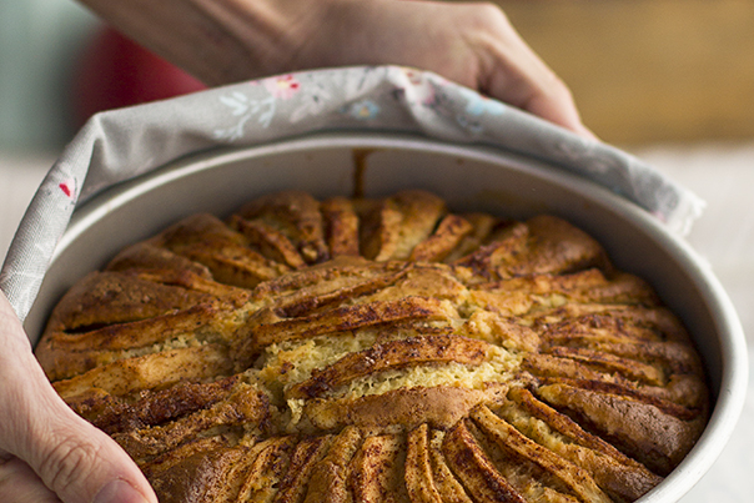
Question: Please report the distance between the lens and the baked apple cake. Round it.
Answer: approx. 55 cm

